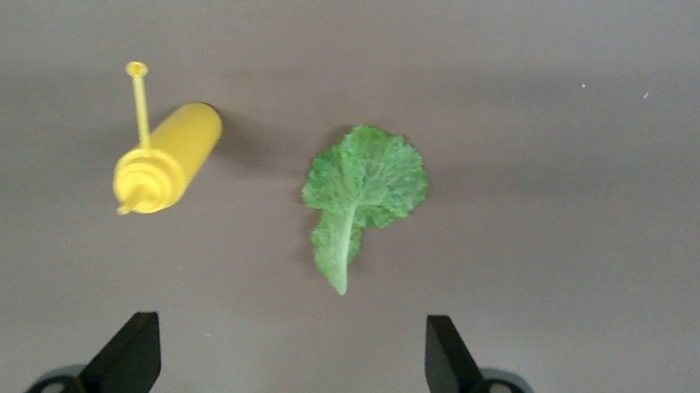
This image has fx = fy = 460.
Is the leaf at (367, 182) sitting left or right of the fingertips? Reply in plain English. The leaf at (367, 182) lies to the gripper's right.
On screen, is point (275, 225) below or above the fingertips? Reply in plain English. In the photo, point (275, 225) is above the fingertips.
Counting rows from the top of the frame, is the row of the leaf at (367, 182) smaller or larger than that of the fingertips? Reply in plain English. The row number is smaller for the leaf at (367, 182).
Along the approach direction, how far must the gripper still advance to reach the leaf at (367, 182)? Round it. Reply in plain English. Counting only the direction the gripper points, the leaf at (367, 182) is ahead of the jaw tips by 11 inches.
